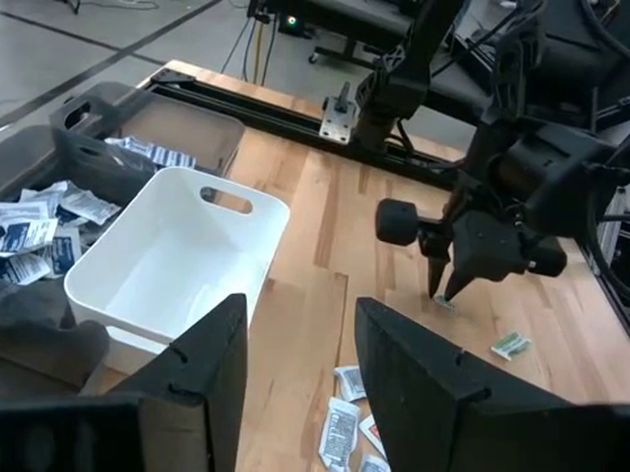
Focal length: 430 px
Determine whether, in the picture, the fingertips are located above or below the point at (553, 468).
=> In the picture, the fingertips are above the point at (553, 468).
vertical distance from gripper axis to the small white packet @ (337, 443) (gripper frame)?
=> Should be 21.0 centimetres down.
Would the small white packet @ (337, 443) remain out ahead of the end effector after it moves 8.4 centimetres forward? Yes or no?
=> yes
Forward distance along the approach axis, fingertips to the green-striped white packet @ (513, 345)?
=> Roughly 30.0 centimetres.
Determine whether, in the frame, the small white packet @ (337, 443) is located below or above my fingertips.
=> The small white packet @ (337, 443) appears below the fingertips in the frame.
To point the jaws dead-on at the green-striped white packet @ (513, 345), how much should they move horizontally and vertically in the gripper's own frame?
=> Move the gripper 25.9 centimetres to the right and 21.0 centimetres down.
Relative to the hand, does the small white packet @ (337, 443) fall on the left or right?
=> The answer is right.
